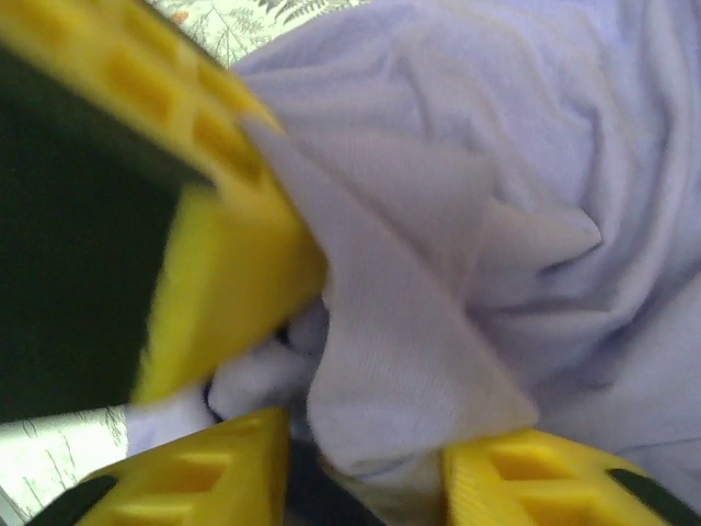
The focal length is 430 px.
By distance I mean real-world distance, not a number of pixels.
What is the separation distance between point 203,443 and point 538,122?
0.204 metres

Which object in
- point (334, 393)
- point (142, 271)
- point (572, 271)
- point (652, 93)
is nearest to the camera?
point (142, 271)

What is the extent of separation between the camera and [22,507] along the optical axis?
0.201m

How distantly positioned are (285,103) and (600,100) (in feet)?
0.578

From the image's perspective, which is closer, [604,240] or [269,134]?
[269,134]

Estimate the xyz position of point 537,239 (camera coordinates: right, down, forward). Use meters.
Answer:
(0.074, -0.009, 0.171)

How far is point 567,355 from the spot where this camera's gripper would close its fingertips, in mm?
112

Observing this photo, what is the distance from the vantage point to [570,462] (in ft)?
0.217

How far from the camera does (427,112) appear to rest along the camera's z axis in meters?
0.223

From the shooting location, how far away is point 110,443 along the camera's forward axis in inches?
8.23

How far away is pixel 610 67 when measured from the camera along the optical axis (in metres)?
0.266

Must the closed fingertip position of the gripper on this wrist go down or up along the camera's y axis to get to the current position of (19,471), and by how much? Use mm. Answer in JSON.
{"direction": "down", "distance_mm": 68}

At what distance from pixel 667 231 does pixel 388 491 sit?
163 millimetres

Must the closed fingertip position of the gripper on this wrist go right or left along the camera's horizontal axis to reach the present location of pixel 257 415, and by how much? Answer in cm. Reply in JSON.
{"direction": "left", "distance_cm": 2.0}

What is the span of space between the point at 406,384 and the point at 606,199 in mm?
161

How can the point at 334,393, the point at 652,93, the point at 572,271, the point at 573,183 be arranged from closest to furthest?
1. the point at 334,393
2. the point at 572,271
3. the point at 573,183
4. the point at 652,93

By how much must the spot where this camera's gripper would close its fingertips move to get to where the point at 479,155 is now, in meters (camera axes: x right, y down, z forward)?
(0.059, -0.087, 0.112)

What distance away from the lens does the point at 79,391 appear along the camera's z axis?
51 mm

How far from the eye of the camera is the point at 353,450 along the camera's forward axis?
0.237 feet

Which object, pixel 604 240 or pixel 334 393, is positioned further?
pixel 604 240

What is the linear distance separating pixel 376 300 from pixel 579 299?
14.2 centimetres

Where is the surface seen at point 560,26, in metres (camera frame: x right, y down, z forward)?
(0.133, -0.151, 0.272)

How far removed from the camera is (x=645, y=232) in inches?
6.85

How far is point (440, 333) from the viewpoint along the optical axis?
0.220 feet

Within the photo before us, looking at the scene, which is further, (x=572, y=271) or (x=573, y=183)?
(x=573, y=183)

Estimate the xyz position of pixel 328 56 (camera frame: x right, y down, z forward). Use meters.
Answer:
(-0.017, -0.138, 0.285)
